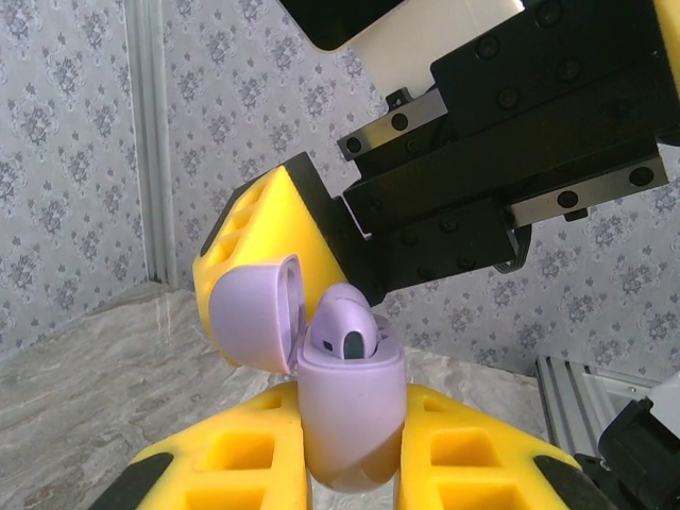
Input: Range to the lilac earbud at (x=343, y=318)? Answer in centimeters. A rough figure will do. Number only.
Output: 7
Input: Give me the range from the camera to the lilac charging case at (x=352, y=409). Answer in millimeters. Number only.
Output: 68
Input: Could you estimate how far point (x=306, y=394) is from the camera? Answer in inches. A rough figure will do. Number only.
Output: 3
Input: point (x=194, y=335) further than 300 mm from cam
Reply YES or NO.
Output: YES.
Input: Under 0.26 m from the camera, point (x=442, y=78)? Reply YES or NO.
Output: YES.
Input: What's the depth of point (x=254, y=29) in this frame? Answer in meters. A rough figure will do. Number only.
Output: 0.65
